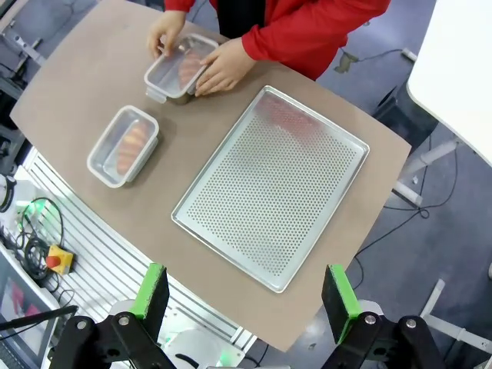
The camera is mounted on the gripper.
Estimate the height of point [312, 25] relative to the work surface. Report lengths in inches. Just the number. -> 8
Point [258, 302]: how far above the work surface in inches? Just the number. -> 0
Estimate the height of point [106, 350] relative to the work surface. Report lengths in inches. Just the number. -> 21
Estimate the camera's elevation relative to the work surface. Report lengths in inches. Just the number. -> 25
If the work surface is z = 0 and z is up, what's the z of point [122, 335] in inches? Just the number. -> 21
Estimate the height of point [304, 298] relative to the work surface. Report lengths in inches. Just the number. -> 0
